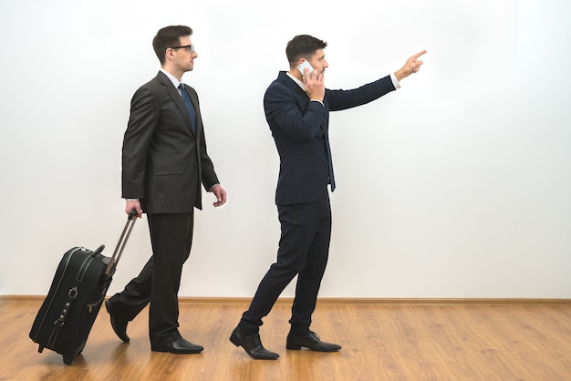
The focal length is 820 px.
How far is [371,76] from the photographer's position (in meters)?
4.46

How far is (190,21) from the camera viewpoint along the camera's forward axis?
4438 mm

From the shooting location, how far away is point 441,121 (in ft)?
14.7

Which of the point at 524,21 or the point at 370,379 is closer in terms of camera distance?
the point at 370,379

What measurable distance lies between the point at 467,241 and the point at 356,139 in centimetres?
84

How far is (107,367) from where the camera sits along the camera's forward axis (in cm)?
333

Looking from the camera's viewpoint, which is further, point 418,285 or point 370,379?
point 418,285

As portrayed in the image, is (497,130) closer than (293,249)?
No

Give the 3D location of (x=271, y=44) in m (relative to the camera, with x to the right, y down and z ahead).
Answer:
(-0.08, -0.80, 4.45)

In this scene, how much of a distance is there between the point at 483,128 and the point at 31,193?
8.32 ft

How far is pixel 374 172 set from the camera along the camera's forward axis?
4520mm

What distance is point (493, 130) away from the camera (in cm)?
448

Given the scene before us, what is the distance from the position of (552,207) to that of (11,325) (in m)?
2.93

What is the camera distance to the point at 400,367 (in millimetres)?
3311

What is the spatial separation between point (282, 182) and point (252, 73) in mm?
1169

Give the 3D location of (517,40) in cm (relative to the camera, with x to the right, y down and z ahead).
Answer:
(126, -82, 445)

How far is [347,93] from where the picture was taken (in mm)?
3750

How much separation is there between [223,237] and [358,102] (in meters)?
1.25

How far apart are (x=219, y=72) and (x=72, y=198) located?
3.54 feet

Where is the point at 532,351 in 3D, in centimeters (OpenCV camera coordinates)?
(107, 70, 353)

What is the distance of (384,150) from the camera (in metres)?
4.50
